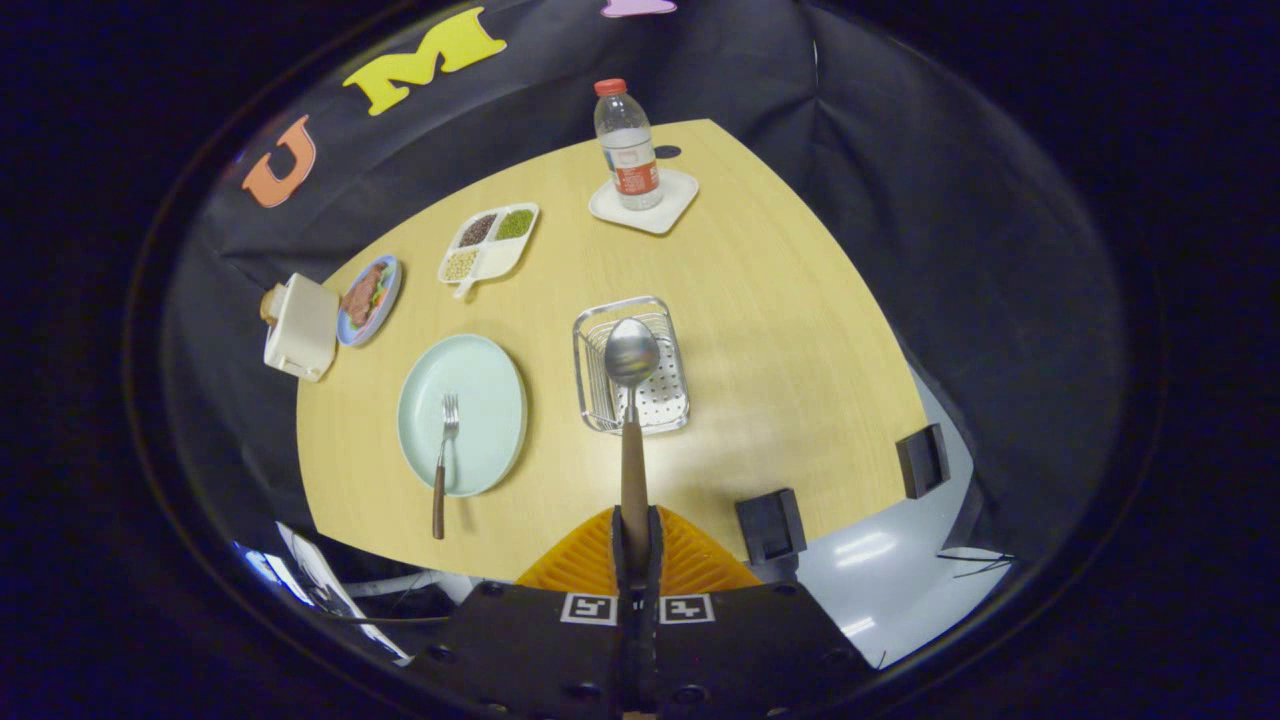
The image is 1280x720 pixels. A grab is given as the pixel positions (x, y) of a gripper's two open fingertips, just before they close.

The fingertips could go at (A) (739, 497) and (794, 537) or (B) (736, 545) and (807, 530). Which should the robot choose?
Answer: B

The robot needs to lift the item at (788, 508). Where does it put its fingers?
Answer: [[730, 535], [806, 513]]

